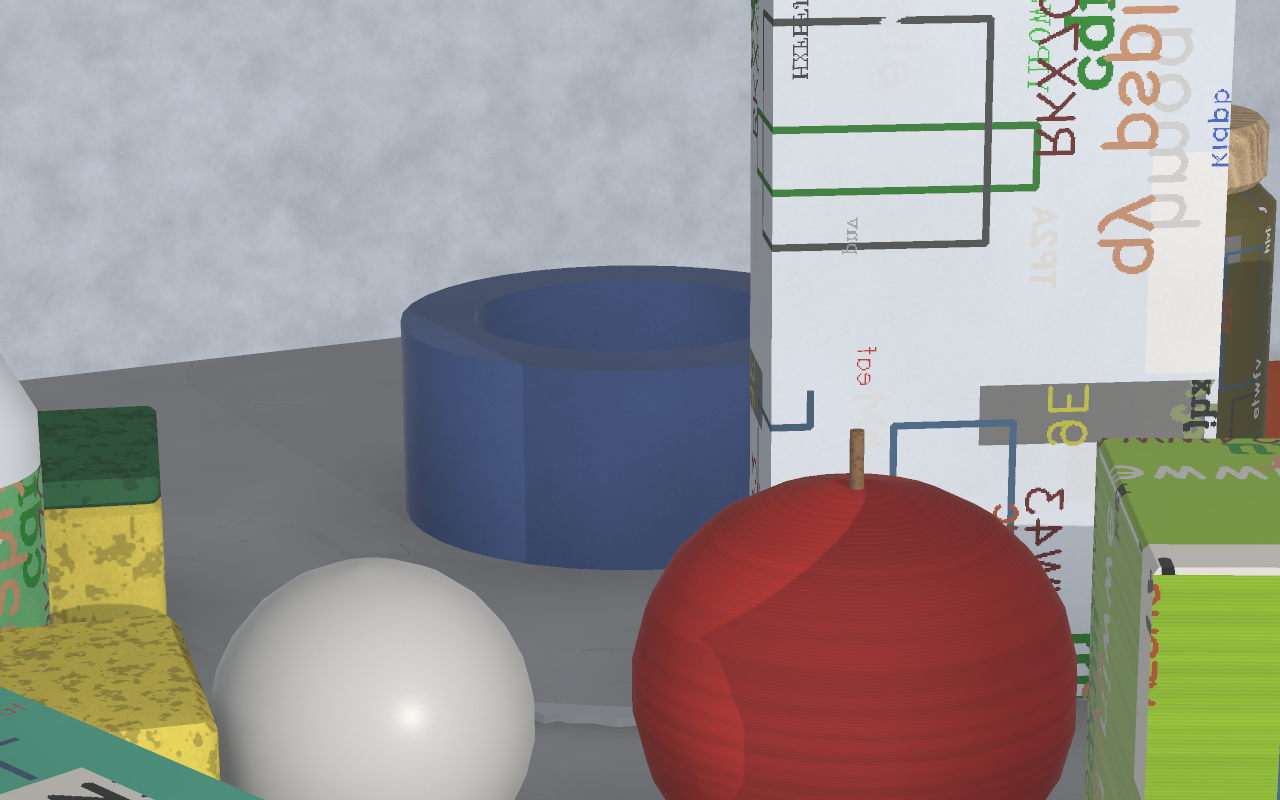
- Distance between the spot at pixel x=206, y=95 and the spot at pixel x=219, y=770 please
In metres, please. A rough figure will do. Answer in JSON.
- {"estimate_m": 2.70}
- Distance between the spot at pixel x=1127, y=260 and the spot at pixel x=281, y=99 please
In metres, please. A rough figure will do. Answer in JSON.
- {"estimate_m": 2.64}
- Distance between the spot at pixel x=138, y=683 and the spot at pixel x=1225, y=137 please
In metres, please. A rough figure will do. Answer in JSON.
- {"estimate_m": 0.23}
- Say the depth of the spot at pixel x=219, y=770. In metres, please. A rough figure will do. Answer in JSON.
- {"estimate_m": 0.50}
- how far away is the spot at pixel x=1127, y=260 from the camera in this shot
In metres, please. A rough figure will do. Answer in JSON.
- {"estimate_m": 0.58}
- closer to camera: the spot at pixel x=138, y=683 or the spot at pixel x=206, y=95? Answer in JSON.
- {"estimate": "spot at pixel x=138, y=683"}
- I need to know: is the spot at pixel x=281, y=99 nearer the camera than the spot at pixel x=63, y=643 is? Answer in JSON.
- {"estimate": false}
